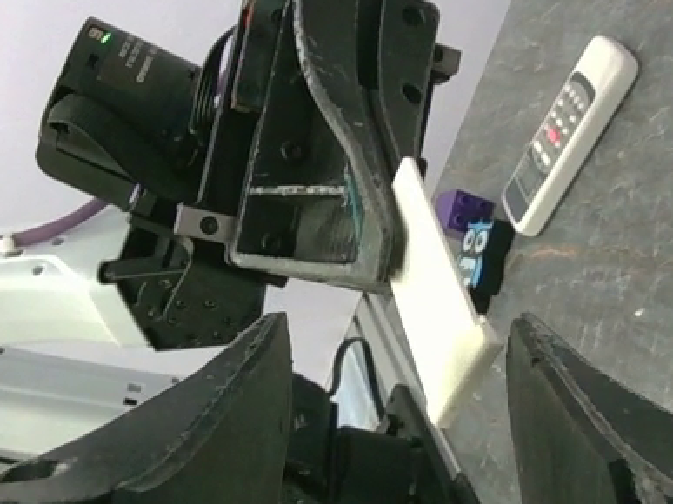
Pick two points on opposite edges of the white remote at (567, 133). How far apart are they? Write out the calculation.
Physical size ≈ 13.1 cm
Edges: (513, 222), (620, 48)
Apparent size = √((620 − 513)² + (222 − 48)²) = 204 px
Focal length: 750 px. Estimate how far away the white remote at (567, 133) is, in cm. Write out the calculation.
Depth = focal length × physical size / apparent size = 750 × 13.1 / 204 = 48.2 cm
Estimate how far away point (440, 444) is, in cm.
55.0
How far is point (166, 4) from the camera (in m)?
0.698
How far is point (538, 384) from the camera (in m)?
0.111
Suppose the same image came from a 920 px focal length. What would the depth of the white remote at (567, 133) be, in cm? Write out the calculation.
Depth = focal length × physical size / apparent size = 920 × 13.1 / 204 = 59.1 cm
